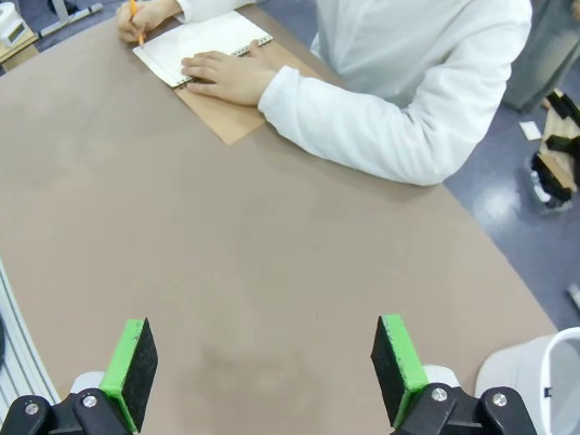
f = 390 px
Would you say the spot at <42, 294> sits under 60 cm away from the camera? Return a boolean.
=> True
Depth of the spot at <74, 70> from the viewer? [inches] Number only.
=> 23.2
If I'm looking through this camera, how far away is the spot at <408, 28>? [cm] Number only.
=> 54.4
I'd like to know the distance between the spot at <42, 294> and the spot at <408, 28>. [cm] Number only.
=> 64.5
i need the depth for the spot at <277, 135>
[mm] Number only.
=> 564
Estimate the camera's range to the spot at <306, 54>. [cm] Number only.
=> 64.8
